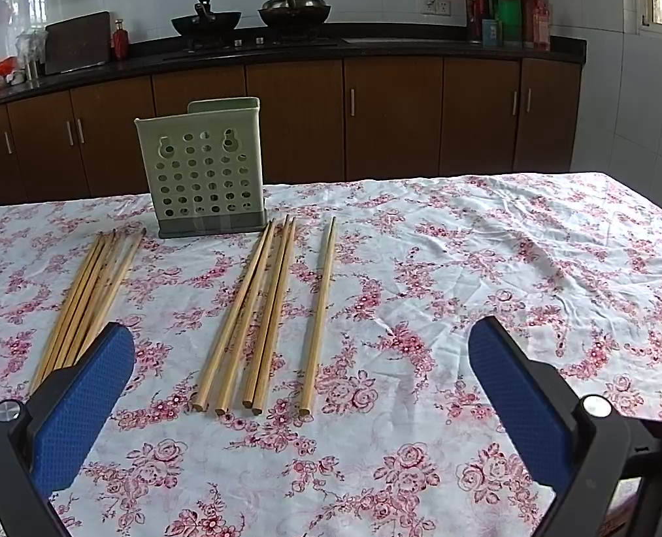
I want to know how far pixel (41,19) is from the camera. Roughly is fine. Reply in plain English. The estimated depth of pixel (41,19) from the camera is 58 in.
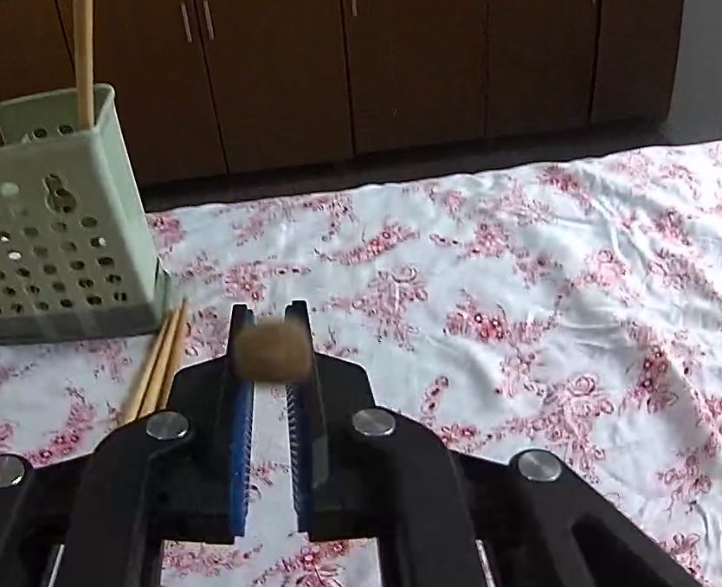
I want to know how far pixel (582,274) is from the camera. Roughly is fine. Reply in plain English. The estimated depth of pixel (582,274) from the camera is 13 in.
